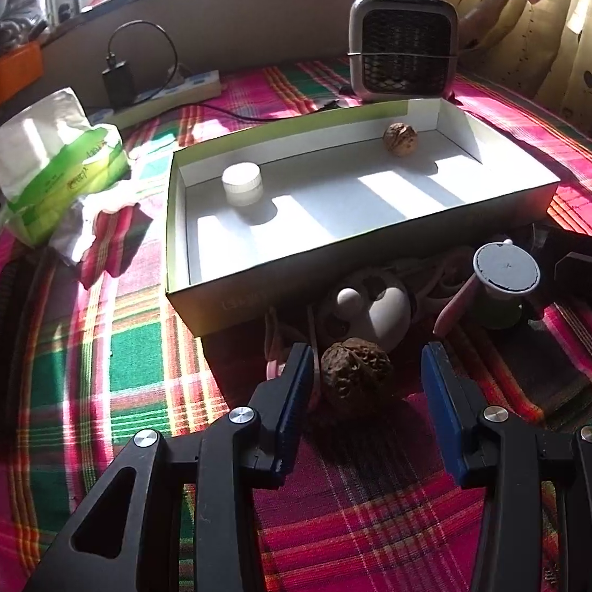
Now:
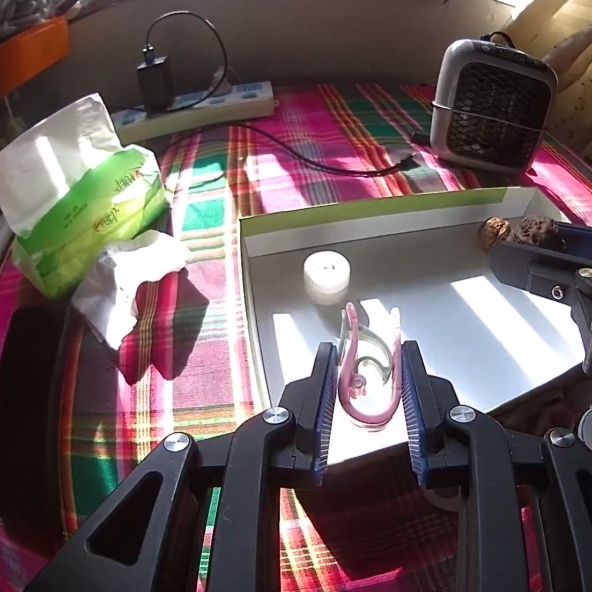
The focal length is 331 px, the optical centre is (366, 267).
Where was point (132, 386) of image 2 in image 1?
[88, 290]
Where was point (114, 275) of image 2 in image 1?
[82, 214]
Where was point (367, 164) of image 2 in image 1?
[294, 113]
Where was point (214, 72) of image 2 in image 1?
[168, 68]
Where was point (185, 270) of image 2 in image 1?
[138, 204]
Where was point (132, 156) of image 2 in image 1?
[99, 132]
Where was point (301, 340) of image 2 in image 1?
[222, 232]
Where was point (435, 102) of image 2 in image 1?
[349, 52]
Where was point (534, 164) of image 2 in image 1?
[461, 96]
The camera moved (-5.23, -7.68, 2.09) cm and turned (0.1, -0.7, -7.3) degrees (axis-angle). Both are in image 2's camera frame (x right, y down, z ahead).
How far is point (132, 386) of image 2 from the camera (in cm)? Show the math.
Same point in image 1: (88, 290)
Lens distortion: too large to triangulate
Depth by eye ≈ 14.6 cm
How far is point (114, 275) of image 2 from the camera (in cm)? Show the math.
Same point in image 1: (82, 214)
Lens distortion: too large to triangulate
Depth by eye ≈ 17.1 cm
